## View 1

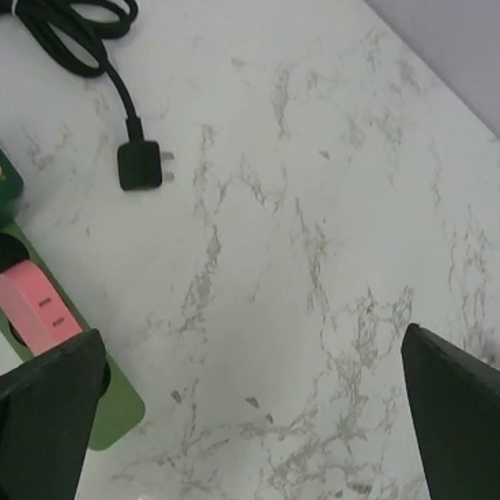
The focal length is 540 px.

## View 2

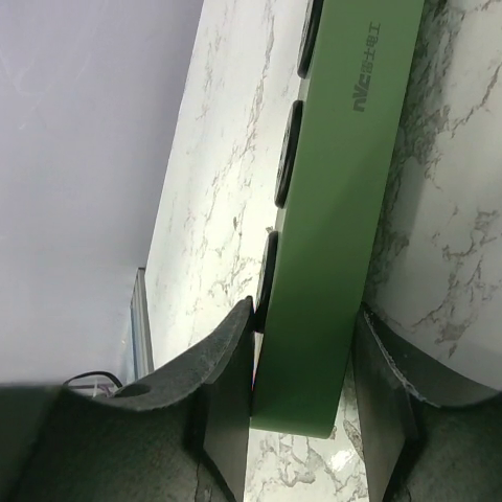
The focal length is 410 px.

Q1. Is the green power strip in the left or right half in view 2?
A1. right

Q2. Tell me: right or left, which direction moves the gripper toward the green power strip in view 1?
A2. left

